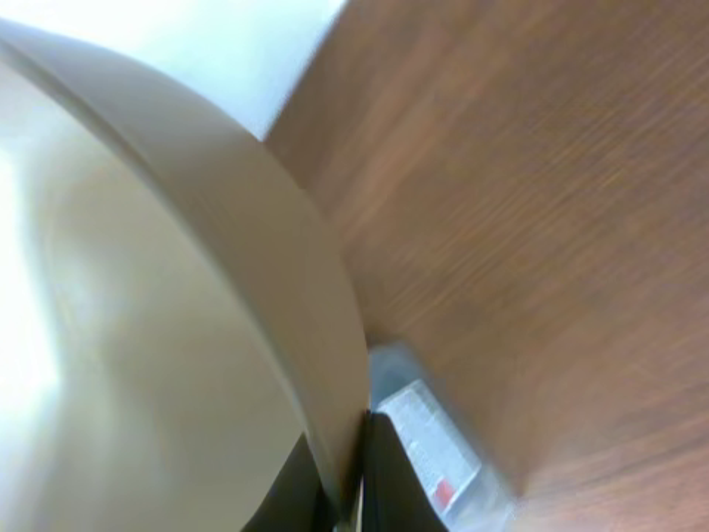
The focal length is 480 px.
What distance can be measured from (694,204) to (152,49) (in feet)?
1.260

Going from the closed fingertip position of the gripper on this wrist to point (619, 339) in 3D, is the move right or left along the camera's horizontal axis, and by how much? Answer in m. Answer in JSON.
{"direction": "right", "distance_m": 0.174}

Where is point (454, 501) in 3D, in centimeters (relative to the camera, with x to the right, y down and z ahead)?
(7.6, 18.0, 36.8)

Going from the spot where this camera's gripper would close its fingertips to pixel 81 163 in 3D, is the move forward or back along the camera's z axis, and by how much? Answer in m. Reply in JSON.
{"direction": "forward", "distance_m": 0.032}

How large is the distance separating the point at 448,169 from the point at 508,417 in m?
0.196

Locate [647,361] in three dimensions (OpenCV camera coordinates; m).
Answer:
(0.183, 0.060, 0.306)

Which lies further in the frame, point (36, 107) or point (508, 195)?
point (508, 195)

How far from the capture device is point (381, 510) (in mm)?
61

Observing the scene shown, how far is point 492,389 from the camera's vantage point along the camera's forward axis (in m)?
0.377

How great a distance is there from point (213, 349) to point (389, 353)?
30.2 centimetres

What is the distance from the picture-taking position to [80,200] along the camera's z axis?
132 millimetres

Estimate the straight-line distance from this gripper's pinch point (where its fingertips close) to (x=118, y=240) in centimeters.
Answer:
8.6

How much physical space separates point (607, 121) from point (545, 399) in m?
0.193

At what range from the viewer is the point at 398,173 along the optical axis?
0.395 metres

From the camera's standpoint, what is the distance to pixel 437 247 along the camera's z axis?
385 mm

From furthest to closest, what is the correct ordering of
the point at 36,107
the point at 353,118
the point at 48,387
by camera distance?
the point at 353,118 → the point at 48,387 → the point at 36,107

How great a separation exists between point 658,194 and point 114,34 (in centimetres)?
37.7

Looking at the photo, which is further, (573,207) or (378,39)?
(378,39)

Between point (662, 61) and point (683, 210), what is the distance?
0.278 feet

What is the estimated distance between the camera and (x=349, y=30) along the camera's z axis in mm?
400

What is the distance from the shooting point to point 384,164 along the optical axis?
402mm

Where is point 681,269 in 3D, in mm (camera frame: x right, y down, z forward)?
(191, 2, 286)

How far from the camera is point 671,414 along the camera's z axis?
0.994ft

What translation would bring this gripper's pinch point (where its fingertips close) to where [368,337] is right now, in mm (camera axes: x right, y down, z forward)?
(17, 32, 351)

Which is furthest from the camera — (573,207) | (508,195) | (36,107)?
(508,195)

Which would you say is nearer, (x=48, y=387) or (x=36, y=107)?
(x=36, y=107)

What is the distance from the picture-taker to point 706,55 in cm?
26.1
